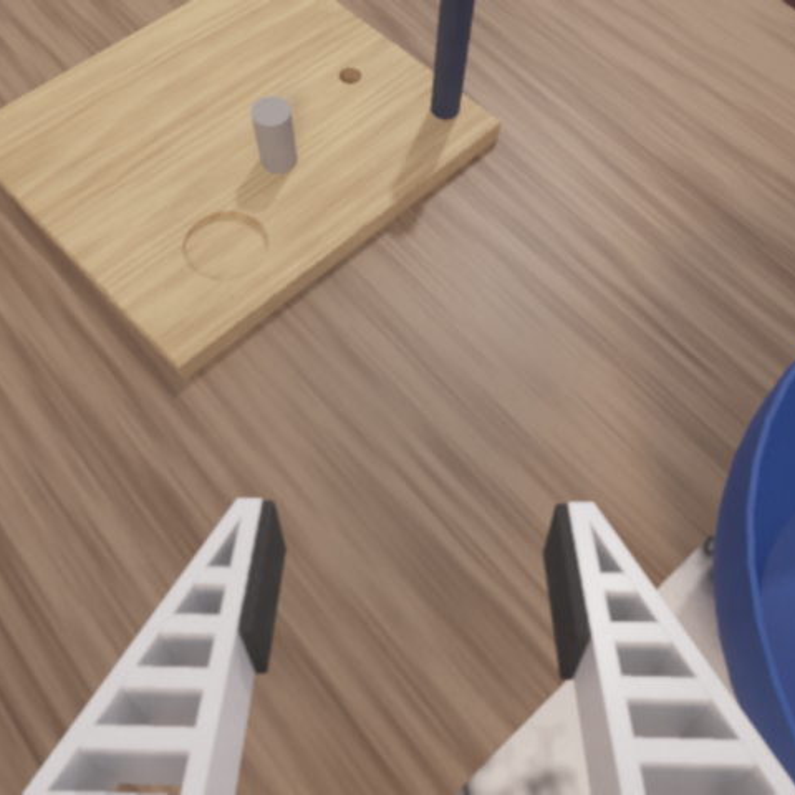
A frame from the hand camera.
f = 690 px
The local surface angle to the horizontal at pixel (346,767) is 0°.
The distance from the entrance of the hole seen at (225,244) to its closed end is 3 mm.
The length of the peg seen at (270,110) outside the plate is 24 mm.
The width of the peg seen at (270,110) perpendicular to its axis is 15 mm.
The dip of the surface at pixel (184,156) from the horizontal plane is 0°.
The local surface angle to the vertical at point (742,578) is 1°.
